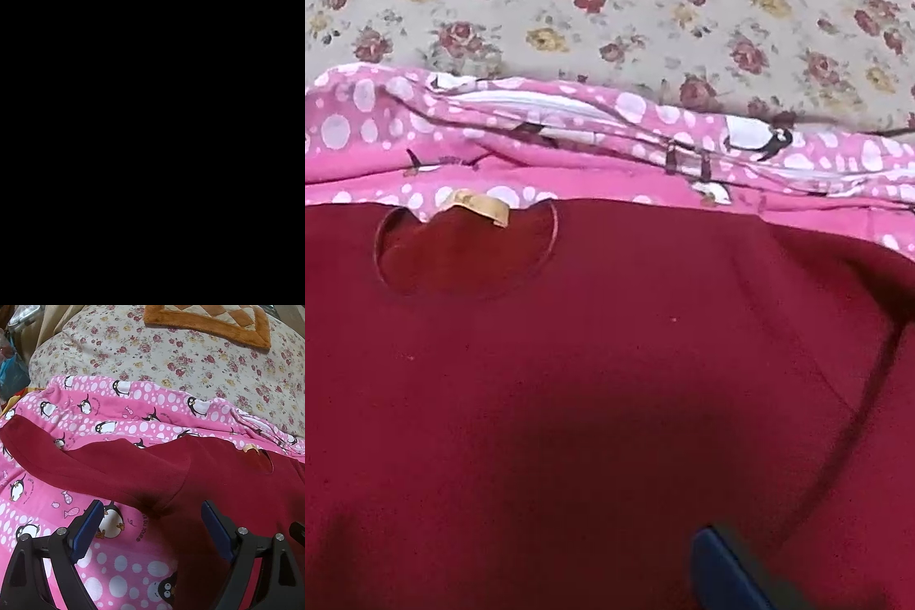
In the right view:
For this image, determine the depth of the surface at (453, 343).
18.1 centimetres
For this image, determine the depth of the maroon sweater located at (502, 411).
15.8 centimetres
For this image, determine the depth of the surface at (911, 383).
16.3 centimetres
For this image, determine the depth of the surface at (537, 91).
28.3 centimetres
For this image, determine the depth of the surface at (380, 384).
16.0 centimetres
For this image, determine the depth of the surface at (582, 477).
14.4 centimetres
